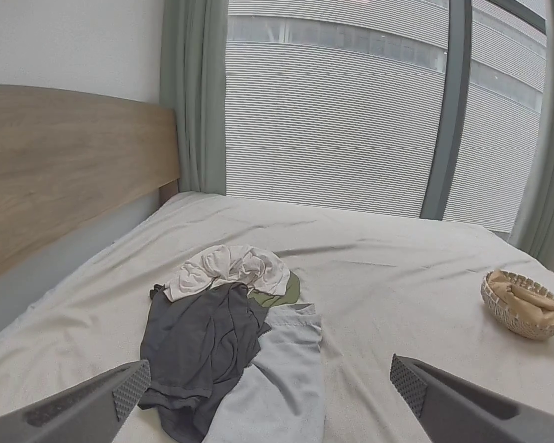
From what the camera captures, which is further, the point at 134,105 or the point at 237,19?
the point at 237,19

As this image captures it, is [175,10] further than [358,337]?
Yes

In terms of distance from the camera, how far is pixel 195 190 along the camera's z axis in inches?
56.86

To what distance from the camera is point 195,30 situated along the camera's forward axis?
110.9 centimetres

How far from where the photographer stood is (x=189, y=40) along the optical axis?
113.6 centimetres

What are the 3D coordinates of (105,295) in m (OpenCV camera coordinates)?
(-0.392, 0.168, 0.502)

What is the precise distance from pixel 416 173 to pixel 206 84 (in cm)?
135.2

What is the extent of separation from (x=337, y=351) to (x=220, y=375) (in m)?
0.235

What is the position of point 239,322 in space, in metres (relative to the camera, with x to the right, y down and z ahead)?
(-0.069, 0.190, 0.460)

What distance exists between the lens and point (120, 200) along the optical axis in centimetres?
83.9

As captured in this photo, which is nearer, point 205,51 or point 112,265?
point 112,265

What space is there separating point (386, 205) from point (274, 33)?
1.249m

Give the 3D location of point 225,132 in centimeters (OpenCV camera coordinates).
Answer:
(-28.0, -49.5, 137.5)

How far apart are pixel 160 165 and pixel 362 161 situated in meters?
1.143

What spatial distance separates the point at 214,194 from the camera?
55.71 inches

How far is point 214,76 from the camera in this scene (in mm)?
1209

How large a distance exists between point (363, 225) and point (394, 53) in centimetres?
107.4

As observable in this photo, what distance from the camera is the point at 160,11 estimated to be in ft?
3.486

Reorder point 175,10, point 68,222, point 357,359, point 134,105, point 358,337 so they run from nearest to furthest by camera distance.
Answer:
point 357,359 → point 358,337 → point 68,222 → point 134,105 → point 175,10

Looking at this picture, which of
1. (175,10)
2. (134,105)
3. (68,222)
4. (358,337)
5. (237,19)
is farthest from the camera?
(237,19)

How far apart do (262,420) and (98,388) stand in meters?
0.324

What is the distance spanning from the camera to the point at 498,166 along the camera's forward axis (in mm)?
1388

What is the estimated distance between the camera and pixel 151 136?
3.434 ft
